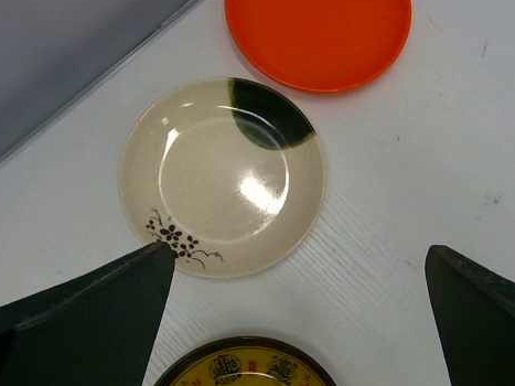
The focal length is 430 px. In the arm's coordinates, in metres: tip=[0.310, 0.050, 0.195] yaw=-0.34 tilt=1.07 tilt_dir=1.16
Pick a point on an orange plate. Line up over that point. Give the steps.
Orange plate: at (319, 8)
Spot straight below the gripper: (277, 268)
Gap right in the picture ≈ 0.031 m
Gap up in the picture ≈ 0.213 m
Picture right, in the arm's axes = (cos(yaw), sin(yaw)) = (cos(-0.34), sin(-0.34)) = (0.943, -0.333)
Picture up, in the arm's axes = (-sin(yaw), cos(yaw)) = (0.333, 0.943)
Move = gap right × picture right + gap up × picture up = 0.031 × (0.943, -0.333) + 0.213 × (0.333, 0.943) = (0.100, 0.191) m
Target = tip + move = (0.310, 0.050) + (0.100, 0.191) = (0.410, 0.241) m
Length of the move = √(0.100² + 0.191²) = 0.216 m
Lined up before the move (within 0.02 m)? 0.216 ≥ 0.02, so no
